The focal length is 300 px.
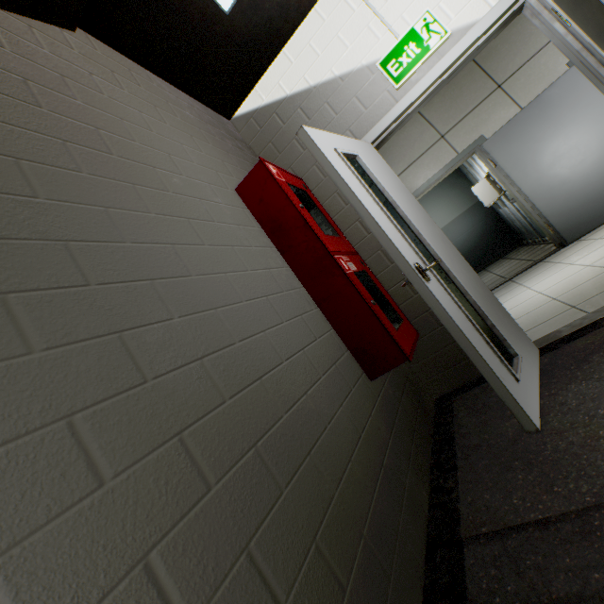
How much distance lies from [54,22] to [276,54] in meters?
1.79

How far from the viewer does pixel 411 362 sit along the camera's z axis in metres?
2.70

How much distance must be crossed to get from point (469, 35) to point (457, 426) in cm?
275

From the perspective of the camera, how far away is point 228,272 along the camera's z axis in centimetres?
146

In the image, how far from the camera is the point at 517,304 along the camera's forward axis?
3.59 m

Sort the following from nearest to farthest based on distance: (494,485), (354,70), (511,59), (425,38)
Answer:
(494,485)
(425,38)
(354,70)
(511,59)

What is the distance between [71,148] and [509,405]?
229 cm

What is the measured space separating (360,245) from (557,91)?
419 cm

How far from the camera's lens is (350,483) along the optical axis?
120cm

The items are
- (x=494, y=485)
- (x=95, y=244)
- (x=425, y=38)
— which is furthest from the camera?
(x=425, y=38)

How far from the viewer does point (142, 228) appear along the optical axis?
1.19 meters

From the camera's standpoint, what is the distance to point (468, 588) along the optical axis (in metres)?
1.05

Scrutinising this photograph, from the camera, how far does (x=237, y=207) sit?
78.0 inches

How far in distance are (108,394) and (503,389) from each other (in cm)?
172

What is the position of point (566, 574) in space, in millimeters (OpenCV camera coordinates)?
(797, 819, 909)

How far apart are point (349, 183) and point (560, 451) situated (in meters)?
1.64

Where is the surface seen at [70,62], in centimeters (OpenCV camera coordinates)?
(-117, -121, 152)

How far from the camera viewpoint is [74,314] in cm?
80

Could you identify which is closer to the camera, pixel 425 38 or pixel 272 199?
pixel 272 199

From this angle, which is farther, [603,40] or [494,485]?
[603,40]

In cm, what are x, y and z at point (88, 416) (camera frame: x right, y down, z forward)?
(-49, 26, 69)

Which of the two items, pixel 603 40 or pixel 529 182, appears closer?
pixel 603 40

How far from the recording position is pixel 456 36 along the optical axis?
2.22m
